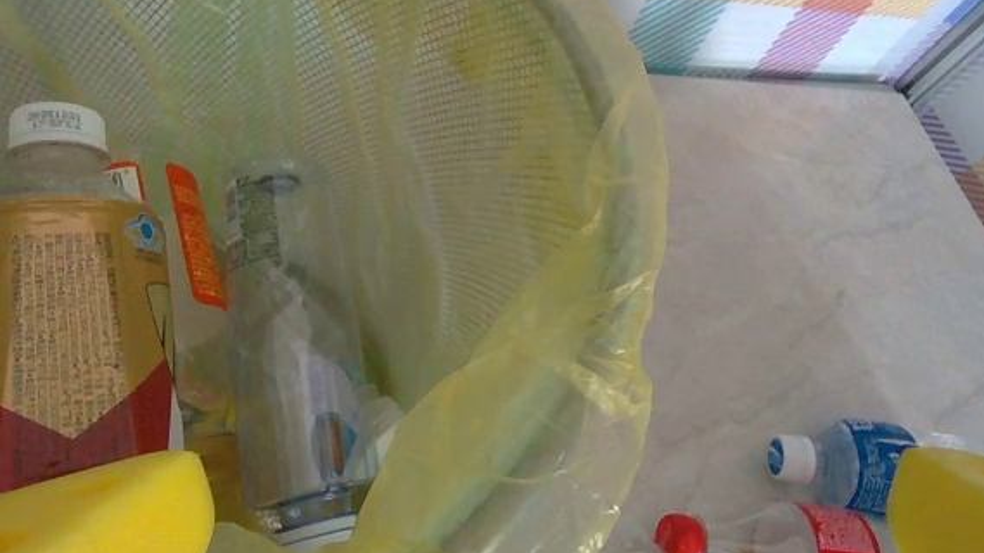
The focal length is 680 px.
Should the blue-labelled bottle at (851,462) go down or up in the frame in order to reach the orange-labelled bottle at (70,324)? Up.
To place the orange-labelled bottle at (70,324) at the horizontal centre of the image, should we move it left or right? Right.
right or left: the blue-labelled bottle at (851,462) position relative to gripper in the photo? Right.
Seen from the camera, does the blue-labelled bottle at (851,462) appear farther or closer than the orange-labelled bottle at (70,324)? Farther.
